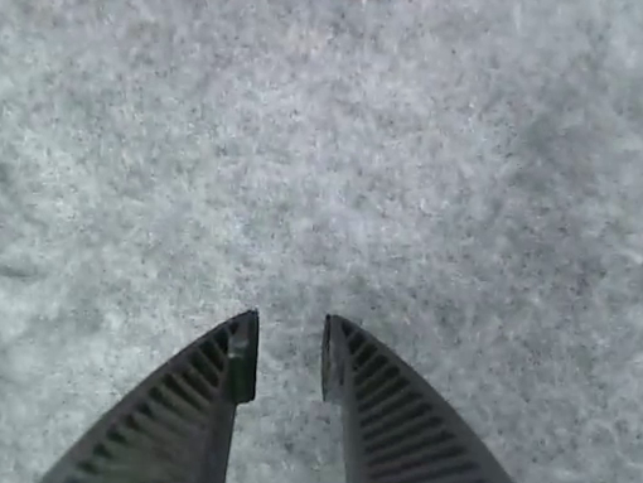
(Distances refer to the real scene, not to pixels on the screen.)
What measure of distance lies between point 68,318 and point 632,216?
0.500 feet

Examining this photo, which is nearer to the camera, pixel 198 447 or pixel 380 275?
pixel 198 447

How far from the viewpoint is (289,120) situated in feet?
0.52

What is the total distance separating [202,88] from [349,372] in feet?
0.30

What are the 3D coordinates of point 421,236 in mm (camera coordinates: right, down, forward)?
(27, -1, 153)

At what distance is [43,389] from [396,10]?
5.52 inches

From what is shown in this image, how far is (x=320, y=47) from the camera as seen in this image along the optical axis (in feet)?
0.53

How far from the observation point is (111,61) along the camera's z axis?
161 millimetres

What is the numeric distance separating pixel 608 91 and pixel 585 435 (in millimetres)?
95

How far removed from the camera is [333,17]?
6.49 inches

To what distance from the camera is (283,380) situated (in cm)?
14.6

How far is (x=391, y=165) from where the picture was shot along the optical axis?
15.7cm

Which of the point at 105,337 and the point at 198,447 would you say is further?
the point at 105,337

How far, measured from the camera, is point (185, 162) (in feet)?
0.51

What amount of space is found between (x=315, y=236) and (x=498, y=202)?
51 mm

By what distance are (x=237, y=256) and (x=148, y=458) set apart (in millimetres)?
72

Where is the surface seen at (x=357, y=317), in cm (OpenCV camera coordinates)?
(0.9, 2.0, 14.9)

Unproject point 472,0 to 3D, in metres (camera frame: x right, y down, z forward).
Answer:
(0.044, -0.070, 0.166)

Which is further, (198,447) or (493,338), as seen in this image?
(493,338)

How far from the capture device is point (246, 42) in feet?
0.53

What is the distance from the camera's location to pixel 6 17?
16.3cm
